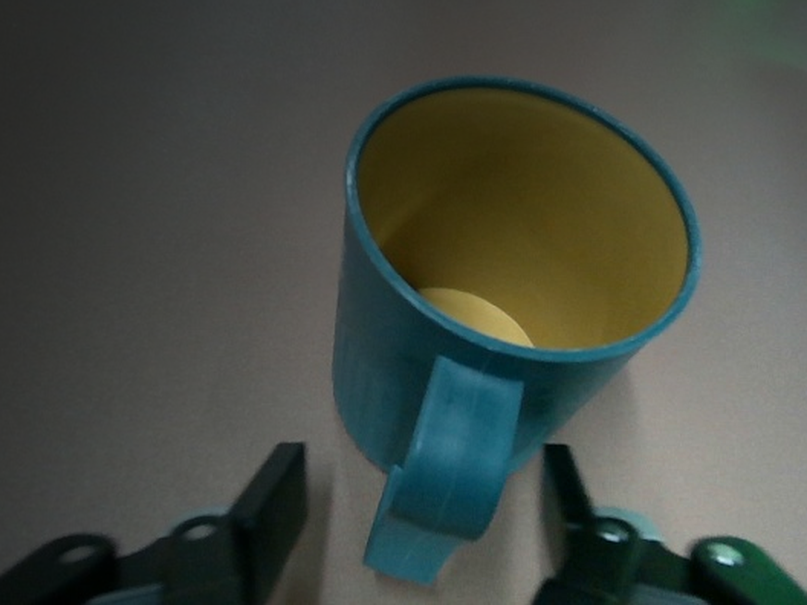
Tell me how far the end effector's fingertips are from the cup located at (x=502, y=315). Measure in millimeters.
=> 66mm.
